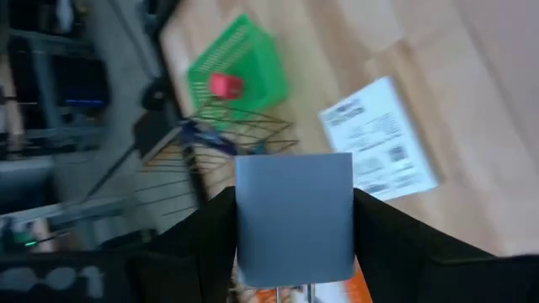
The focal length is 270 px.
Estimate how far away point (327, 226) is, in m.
0.090
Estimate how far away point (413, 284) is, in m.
0.068
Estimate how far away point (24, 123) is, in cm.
267.6
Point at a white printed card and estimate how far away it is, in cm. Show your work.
Location: (380, 151)
Opposite edges: (353, 94), (399, 196)
Span in pixels = √((399 − 353)² + (196 − 94)²) = 112 px
Physical span ≈ 11.7 cm
Distance = focal length × physical span / span in pixels = 270 × 11.7 / 112 = 28.2 cm
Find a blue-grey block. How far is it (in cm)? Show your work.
Location: (293, 216)
Opposite edges: (293, 156), (296, 284)
Span in pixels = √((296 − 293)² + (284 − 156)²) = 128 px
Physical span ≈ 4.3 cm
Distance = focal length × physical span / span in pixels = 270 × 4.3 / 128 = 9.1 cm
